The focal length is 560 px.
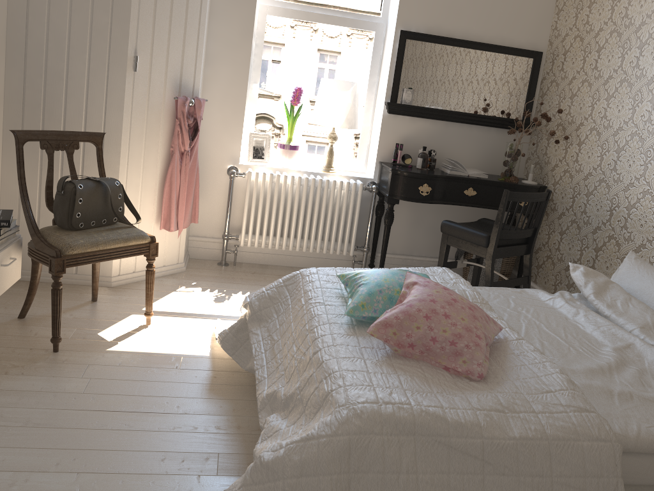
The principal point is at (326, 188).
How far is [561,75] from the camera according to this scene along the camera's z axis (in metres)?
3.81

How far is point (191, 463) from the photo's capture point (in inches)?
72.4

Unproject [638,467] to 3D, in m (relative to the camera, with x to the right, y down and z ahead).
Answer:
(0.80, 0.72, 1.46)

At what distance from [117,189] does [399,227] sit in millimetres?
2099

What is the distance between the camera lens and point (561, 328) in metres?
2.15

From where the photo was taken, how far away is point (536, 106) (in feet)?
13.4

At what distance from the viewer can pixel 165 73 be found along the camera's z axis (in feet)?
10.7

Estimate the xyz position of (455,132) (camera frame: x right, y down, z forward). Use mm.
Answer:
(924, -406, 4044)

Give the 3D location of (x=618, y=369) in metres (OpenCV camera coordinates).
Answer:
(0.94, 0.58, 1.82)

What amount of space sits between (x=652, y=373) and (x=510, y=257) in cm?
225

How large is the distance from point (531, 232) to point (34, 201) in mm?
2824

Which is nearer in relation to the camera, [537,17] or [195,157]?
[195,157]

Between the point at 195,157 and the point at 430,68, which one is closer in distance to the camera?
the point at 195,157

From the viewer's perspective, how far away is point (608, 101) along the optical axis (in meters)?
3.30

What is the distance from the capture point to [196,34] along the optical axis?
11.0 feet

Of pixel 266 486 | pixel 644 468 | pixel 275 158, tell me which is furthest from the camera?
pixel 275 158

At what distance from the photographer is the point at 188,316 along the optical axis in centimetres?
296

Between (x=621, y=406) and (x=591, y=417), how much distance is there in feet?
0.78

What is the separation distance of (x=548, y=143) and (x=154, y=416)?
3.05 m

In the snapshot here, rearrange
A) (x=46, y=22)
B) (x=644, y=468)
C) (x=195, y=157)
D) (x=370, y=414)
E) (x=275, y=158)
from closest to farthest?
(x=370, y=414) → (x=644, y=468) → (x=46, y=22) → (x=195, y=157) → (x=275, y=158)

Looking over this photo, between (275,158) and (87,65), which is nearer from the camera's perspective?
(87,65)

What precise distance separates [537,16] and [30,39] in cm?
324

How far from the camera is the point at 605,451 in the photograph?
4.44ft
